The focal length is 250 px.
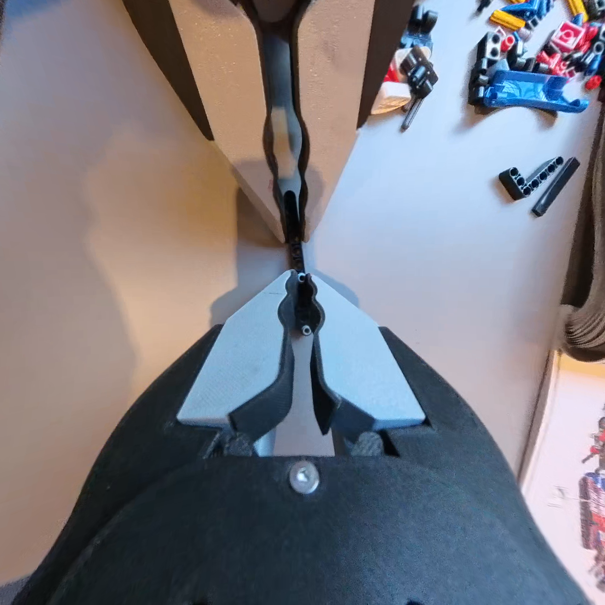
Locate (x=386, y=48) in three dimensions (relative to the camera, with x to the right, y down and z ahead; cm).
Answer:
(2.9, -8.8, 8.9)

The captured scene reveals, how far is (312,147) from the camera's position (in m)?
0.109

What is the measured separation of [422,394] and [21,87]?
237 mm

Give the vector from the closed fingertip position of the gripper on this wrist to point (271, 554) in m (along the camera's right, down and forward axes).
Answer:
(-0.005, 0.054, -0.112)

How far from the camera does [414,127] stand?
166mm

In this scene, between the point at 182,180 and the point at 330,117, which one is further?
the point at 182,180

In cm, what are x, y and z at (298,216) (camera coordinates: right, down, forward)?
(-0.3, -5.1, 15.0)

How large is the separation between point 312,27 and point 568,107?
0.198 m

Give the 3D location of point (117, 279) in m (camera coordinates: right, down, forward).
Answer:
(-0.107, -0.013, 0.146)

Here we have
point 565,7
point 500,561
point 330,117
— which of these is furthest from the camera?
point 565,7

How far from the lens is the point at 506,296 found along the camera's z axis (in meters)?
0.182

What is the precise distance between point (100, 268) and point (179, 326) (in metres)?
0.054

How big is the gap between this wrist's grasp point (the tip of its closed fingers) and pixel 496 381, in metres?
0.162

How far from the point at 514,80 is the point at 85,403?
33.6 cm

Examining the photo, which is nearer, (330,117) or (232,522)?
(232,522)

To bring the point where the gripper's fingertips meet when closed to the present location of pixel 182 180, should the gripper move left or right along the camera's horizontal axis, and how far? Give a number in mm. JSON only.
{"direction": "left", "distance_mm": 70}

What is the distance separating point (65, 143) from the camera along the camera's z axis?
13.8 centimetres

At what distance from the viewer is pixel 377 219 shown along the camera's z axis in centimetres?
16.6

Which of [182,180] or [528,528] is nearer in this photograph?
[528,528]

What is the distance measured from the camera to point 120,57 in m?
0.140

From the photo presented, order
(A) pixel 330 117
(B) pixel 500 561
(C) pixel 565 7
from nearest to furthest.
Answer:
1. (B) pixel 500 561
2. (A) pixel 330 117
3. (C) pixel 565 7

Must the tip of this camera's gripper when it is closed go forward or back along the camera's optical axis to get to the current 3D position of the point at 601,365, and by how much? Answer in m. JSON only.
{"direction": "forward", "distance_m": 0.038}

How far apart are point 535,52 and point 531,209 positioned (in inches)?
4.15

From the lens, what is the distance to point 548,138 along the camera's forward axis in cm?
18.0

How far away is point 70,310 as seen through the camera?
144 mm

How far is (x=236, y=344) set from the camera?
0.285ft
